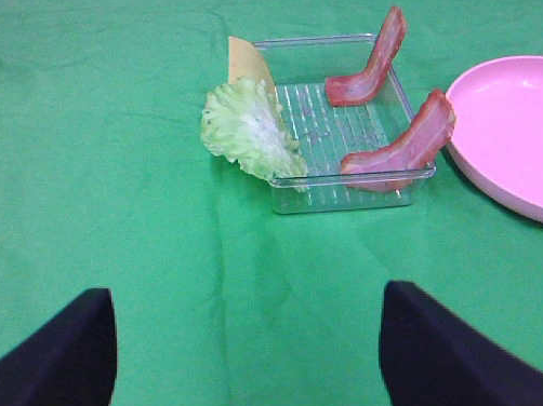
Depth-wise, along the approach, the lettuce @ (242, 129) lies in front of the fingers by 321 millimetres.
